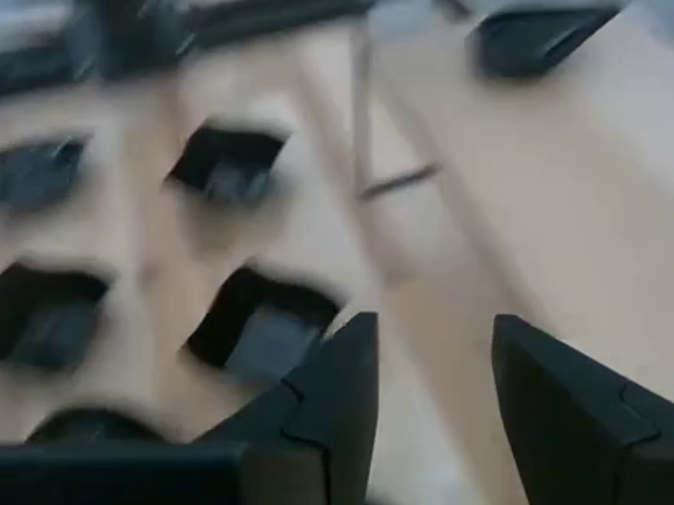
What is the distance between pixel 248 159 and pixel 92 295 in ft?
0.563

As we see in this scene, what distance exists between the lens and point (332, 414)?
0.066 meters

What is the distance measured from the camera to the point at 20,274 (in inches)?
16.54

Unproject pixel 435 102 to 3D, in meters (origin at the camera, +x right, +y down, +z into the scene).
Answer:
(0.061, -0.092, 0.322)

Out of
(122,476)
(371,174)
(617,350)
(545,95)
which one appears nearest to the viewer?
(122,476)

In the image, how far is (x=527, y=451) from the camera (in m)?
0.086

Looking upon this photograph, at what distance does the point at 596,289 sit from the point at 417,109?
0.150m

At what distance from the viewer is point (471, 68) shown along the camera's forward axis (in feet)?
1.116

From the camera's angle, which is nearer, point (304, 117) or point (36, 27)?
point (304, 117)

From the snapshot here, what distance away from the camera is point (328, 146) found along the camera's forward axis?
20.57 inches

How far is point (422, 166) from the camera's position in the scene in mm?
500

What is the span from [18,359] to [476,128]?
1.134 feet

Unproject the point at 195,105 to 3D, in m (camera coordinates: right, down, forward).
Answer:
(-0.145, -0.153, 0.572)

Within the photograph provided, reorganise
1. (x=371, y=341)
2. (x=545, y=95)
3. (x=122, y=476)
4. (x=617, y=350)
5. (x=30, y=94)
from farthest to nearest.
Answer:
(x=30, y=94)
(x=545, y=95)
(x=617, y=350)
(x=371, y=341)
(x=122, y=476)

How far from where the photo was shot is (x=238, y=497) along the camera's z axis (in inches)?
1.49

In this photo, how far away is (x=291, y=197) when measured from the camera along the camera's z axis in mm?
487

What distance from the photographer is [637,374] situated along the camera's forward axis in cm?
21.3

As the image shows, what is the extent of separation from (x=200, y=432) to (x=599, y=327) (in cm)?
26.3

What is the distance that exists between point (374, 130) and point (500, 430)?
31.1 centimetres

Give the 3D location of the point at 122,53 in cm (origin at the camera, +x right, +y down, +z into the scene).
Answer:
(-23.0, -21.5, 59.6)

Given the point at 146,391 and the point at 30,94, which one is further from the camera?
the point at 30,94

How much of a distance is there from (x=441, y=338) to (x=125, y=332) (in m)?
0.237

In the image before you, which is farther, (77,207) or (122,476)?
(77,207)
